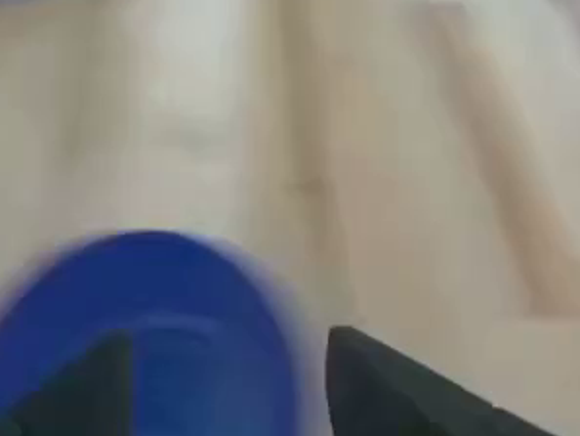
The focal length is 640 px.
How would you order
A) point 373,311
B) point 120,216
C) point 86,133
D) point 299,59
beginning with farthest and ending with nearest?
1. point 299,59
2. point 86,133
3. point 120,216
4. point 373,311

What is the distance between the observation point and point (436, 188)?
0.298m

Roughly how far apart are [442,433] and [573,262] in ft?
0.734

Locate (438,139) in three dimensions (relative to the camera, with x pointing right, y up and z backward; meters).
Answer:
(0.067, 0.036, -0.315)

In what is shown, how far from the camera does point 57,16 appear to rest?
377 millimetres

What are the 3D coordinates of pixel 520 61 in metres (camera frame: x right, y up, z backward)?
(0.112, 0.077, -0.346)

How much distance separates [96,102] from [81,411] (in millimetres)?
288

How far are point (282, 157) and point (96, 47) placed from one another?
137 mm

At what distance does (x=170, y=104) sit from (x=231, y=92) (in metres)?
0.032

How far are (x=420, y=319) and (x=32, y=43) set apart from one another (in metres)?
0.270

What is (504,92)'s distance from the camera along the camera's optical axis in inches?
13.11

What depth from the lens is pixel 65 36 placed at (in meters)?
0.366

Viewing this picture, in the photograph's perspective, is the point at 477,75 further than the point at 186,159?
Yes

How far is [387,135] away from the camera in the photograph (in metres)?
0.316

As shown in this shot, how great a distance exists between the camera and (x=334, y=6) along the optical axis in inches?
14.72

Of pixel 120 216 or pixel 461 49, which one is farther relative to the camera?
pixel 461 49

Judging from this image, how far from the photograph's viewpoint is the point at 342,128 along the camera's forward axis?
1.050 feet

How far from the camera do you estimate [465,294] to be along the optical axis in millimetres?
267

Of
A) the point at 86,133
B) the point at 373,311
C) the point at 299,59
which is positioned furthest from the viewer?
the point at 299,59

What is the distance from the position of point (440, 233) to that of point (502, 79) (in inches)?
3.97

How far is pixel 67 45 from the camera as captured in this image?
36.1 cm

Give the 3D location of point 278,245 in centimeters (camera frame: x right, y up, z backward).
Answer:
(-0.6, -1.2, -28.0)

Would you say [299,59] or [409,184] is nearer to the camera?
[409,184]
